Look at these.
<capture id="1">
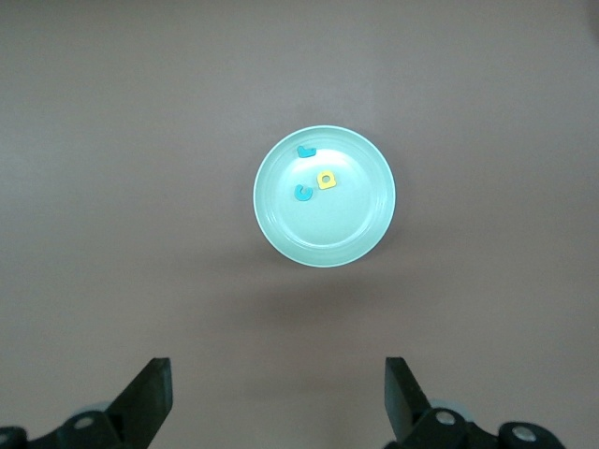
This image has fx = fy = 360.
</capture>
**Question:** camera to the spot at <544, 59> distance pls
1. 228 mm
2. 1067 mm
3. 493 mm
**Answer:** 3.

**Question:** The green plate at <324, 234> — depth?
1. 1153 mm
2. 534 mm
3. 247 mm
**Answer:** 2.

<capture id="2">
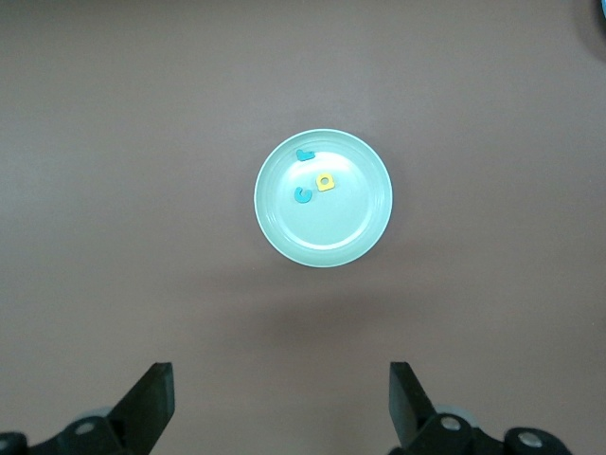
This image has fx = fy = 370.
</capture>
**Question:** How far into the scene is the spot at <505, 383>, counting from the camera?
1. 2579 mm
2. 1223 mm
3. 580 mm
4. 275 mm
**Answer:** 3.

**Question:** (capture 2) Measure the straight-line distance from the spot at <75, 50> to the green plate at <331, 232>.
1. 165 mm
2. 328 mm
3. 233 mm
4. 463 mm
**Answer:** 4.

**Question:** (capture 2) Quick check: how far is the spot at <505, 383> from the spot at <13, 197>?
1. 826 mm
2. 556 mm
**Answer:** 1.

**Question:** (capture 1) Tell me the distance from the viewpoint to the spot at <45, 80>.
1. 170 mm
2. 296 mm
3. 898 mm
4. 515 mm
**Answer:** 4.

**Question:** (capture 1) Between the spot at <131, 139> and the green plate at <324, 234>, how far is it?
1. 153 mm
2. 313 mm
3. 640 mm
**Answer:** 2.

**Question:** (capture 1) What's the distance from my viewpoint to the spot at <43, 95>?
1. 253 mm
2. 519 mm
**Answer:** 2.

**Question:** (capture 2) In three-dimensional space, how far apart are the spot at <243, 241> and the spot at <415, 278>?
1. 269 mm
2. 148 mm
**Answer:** 1.

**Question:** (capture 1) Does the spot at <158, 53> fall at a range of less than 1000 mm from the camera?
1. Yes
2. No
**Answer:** 1.

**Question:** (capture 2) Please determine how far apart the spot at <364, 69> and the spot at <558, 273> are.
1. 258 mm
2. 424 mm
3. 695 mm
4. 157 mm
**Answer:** 2.

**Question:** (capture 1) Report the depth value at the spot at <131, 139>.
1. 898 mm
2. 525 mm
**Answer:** 2.

